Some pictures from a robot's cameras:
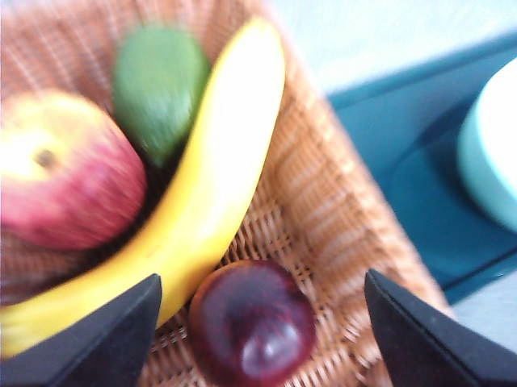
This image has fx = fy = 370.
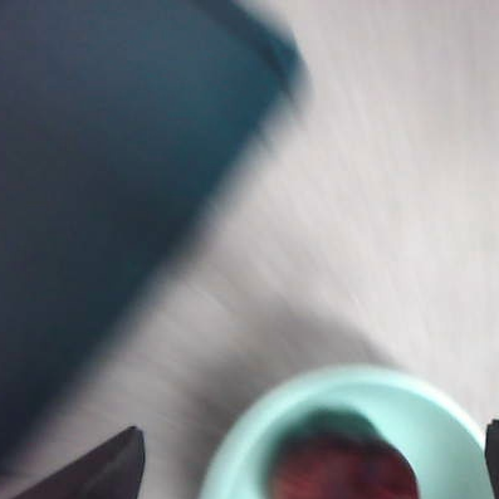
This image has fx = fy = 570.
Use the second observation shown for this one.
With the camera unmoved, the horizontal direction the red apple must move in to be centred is left.
